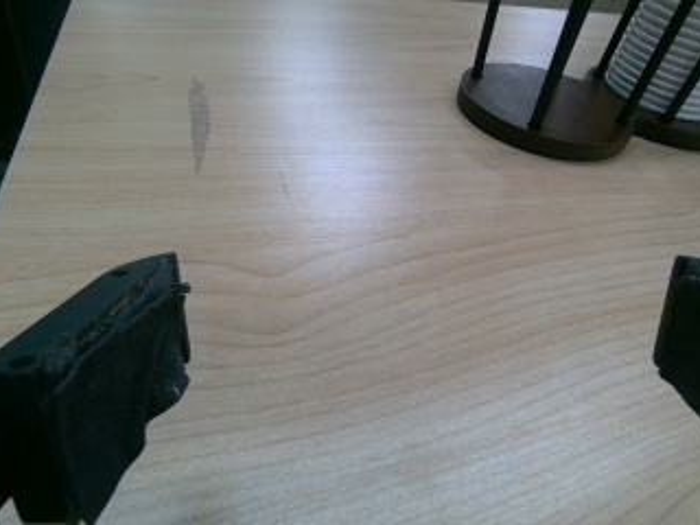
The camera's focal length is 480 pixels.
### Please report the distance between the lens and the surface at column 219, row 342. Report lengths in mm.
143

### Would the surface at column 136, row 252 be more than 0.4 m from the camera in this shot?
No

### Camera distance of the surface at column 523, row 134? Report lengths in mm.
252

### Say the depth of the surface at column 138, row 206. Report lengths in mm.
183

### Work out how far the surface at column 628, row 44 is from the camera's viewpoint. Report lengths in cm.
30

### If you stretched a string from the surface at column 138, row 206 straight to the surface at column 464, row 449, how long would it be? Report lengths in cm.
14

